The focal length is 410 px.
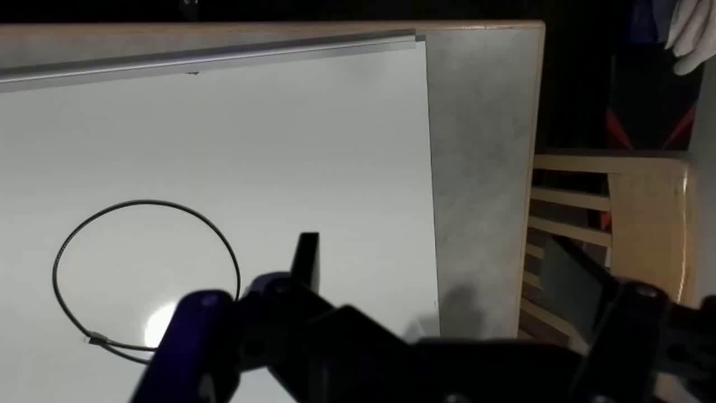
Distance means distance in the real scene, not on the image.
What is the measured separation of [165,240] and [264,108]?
0.694 feet

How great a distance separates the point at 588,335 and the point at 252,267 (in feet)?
1.610

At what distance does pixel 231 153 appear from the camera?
1.681 feet

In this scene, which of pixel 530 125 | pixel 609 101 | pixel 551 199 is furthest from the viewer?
pixel 609 101

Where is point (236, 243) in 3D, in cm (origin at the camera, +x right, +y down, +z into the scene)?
(-16.4, 5.4, 55.0)

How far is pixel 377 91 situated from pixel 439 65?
92 millimetres

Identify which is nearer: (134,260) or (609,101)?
(134,260)

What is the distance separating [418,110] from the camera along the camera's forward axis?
55.7cm

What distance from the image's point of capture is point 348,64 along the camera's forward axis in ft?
1.691

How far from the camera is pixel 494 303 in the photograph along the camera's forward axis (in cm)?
69.9

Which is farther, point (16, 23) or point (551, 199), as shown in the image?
point (551, 199)

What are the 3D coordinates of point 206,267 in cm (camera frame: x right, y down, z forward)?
(-20.4, 8.6, 55.0)

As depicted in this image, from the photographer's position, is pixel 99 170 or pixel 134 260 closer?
pixel 99 170

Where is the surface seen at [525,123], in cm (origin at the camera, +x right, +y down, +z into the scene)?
(24.7, -11.8, 61.0)

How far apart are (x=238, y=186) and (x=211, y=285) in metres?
0.146

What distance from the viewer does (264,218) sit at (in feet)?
1.800

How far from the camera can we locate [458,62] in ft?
1.814

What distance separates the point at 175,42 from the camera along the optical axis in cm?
46.1

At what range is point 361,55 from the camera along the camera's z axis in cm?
51.6

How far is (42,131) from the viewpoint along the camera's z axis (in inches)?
18.02

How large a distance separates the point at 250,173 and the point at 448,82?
0.291 m

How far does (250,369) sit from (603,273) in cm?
11.0

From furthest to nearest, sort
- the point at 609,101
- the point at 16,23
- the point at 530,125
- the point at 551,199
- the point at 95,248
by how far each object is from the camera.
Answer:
the point at 609,101, the point at 551,199, the point at 530,125, the point at 95,248, the point at 16,23
